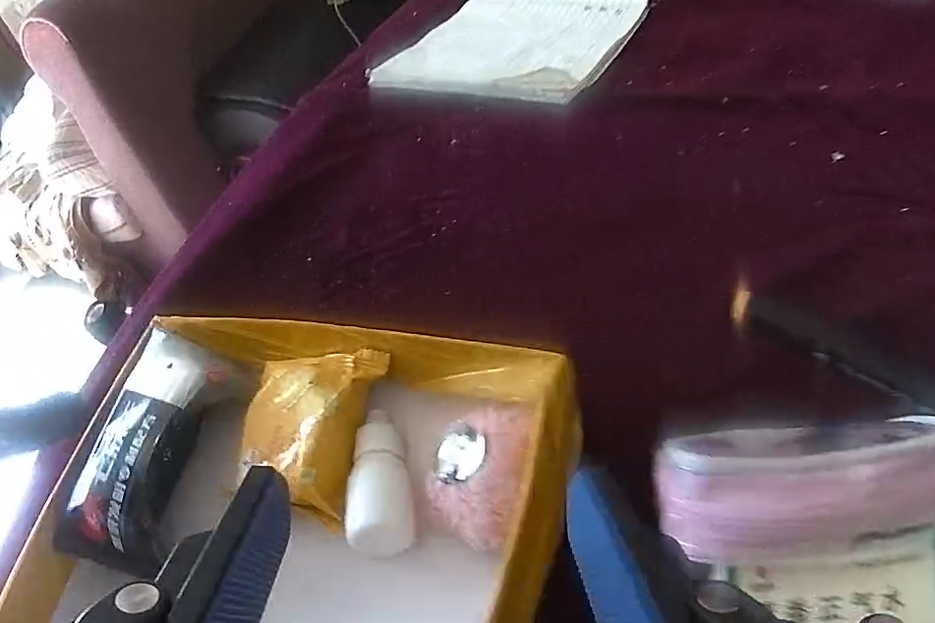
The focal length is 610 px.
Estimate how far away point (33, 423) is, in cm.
17.1
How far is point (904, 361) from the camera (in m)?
0.19
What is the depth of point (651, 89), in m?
0.37
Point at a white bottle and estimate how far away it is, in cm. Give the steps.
Location: (382, 528)
Opposite edges: (347, 485), (410, 481)
Size in pixels = √((410 - 347)² + (485 - 481)²) = 63 px
Actual size ≈ 2.4 cm
Distance = focal length · actual size / size in pixels = 610 · 2.4 / 63 = 23.2 cm
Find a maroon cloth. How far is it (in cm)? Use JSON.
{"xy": [787, 134], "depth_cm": 30.6}
